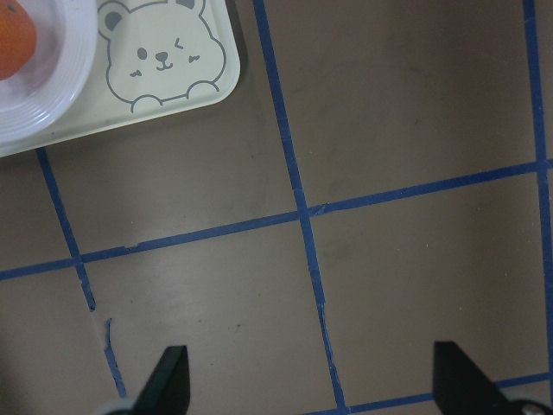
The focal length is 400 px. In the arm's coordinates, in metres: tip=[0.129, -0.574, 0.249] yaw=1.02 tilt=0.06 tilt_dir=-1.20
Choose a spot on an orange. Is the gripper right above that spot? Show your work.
Orange: pixel (18, 30)
Where the gripper would land: (300, 224)
Error right in the image ≈ -0.229 m
Error up in the image ≈ 0.181 m
Image right, in the arm's axes = (cos(yaw), sin(yaw)) = (cos(1.02), sin(1.02)) = (0.523, 0.852)
Image up, in the arm's axes = (-sin(yaw), cos(yaw)) = (-0.852, 0.523)
Move = error right × image right + error up × image up = -0.229 × (0.523, 0.852) + 0.181 × (-0.852, 0.523) = (-0.274, -0.100) m
Goal = tip + move = (0.129, -0.574) + (-0.274, -0.100) = (-0.145, -0.674) m
Distance to move = √((-0.274)² + (-0.100)²) = 0.292 m
Lined up (within 0.02 m)? 0.292 ≥ 0.02, so no
